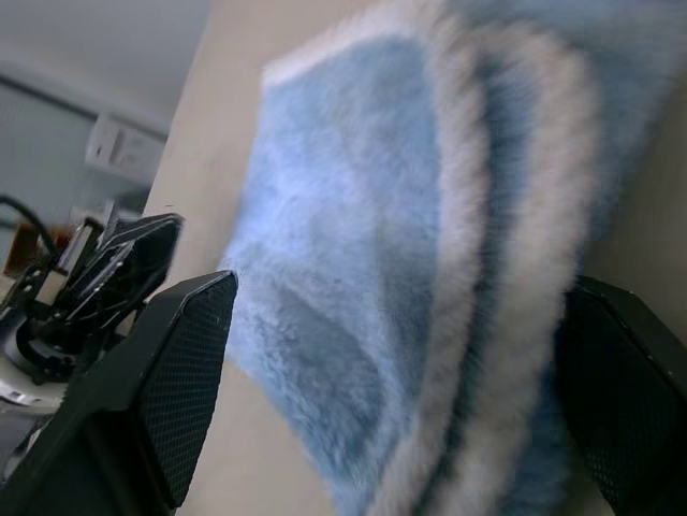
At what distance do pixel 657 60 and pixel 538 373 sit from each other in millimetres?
59

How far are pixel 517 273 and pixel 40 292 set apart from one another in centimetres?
20.7

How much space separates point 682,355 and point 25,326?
23.5 centimetres

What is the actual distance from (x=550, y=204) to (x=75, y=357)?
0.22 metres

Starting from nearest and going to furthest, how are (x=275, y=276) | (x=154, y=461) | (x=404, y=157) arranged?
(x=154, y=461) → (x=404, y=157) → (x=275, y=276)

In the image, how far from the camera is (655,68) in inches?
2.93

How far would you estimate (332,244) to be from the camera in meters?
0.13

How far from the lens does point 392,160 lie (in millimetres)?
103

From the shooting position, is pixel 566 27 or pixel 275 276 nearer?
pixel 566 27

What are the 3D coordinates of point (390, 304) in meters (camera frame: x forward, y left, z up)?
(0.097, -0.012, -0.011)

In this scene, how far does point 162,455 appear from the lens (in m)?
0.06

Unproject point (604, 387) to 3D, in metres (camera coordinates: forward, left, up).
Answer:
(0.069, -0.044, -0.022)

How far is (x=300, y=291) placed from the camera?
0.14 meters

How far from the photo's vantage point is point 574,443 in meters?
0.07

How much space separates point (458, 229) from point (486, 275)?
0.01m

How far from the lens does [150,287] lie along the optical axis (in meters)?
0.20

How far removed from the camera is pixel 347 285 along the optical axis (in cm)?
11.6

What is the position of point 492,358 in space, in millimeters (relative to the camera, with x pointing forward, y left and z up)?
(78, -28, -19)

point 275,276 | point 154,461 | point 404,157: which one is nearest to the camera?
point 154,461

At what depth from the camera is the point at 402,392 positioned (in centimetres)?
9.0

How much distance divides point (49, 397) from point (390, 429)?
0.635 ft

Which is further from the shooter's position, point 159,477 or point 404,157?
point 404,157
